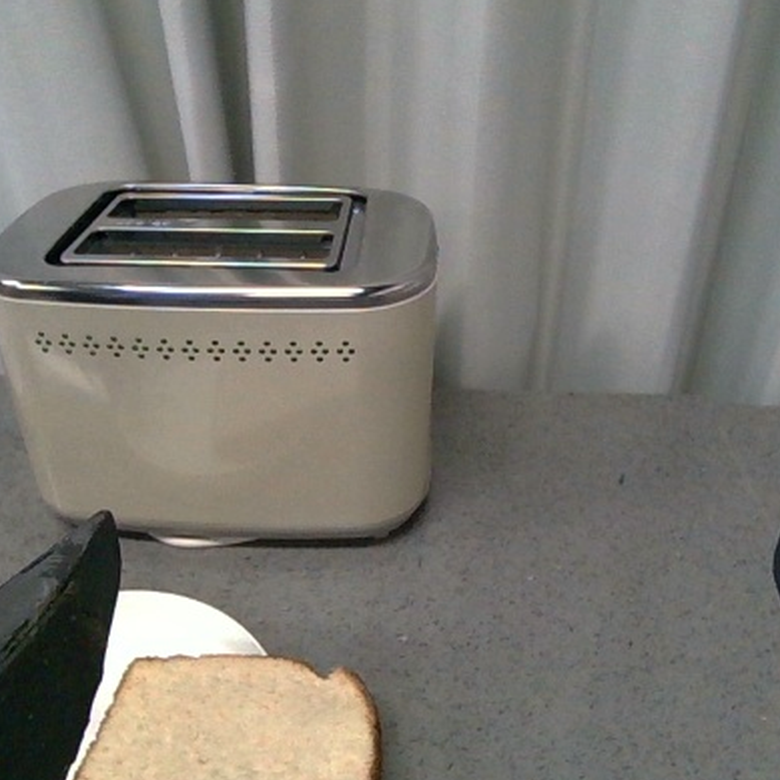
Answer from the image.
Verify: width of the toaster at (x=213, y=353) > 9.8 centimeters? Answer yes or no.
yes
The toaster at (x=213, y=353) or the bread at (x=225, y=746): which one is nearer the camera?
The closer one is the bread.
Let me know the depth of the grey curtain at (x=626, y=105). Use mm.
It's 548 millimeters away.
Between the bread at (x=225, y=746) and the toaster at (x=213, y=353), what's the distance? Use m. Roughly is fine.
0.18 meters
